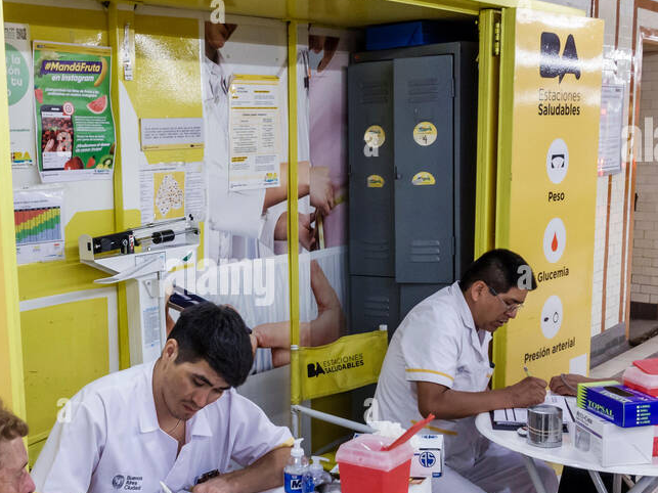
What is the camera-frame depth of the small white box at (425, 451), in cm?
290.6
